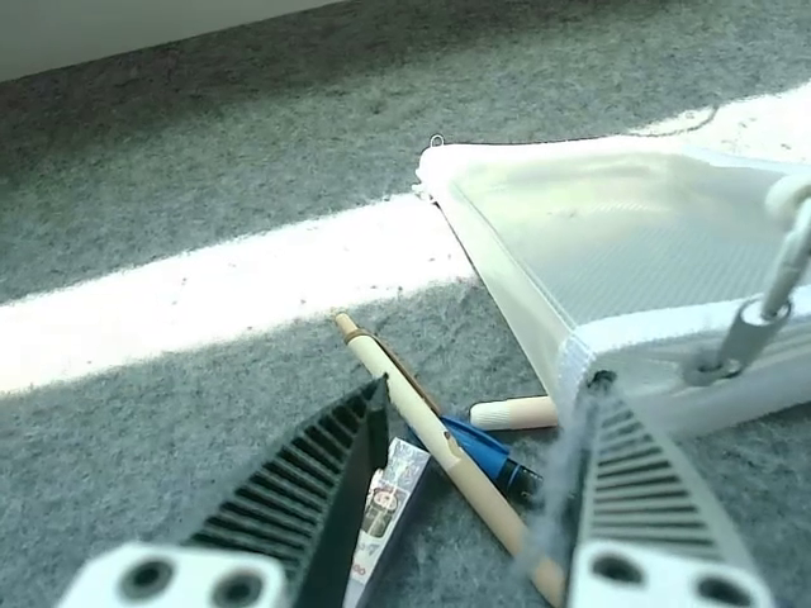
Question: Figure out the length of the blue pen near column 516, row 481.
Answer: 1.9 inches.

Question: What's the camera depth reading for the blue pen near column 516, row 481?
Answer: 8.5 inches.

